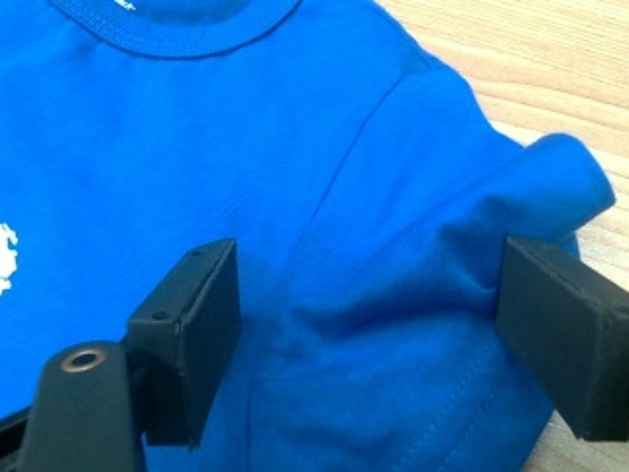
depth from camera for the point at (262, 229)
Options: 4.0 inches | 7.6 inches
4.0 inches
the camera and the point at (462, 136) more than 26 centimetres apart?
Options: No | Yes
No
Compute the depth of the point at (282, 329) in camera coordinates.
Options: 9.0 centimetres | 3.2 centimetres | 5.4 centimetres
9.0 centimetres
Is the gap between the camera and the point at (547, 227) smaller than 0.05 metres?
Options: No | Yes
No
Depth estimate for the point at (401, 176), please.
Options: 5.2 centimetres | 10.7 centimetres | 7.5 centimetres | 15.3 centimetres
10.7 centimetres
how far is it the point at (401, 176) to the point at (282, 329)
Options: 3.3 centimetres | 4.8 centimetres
4.8 centimetres
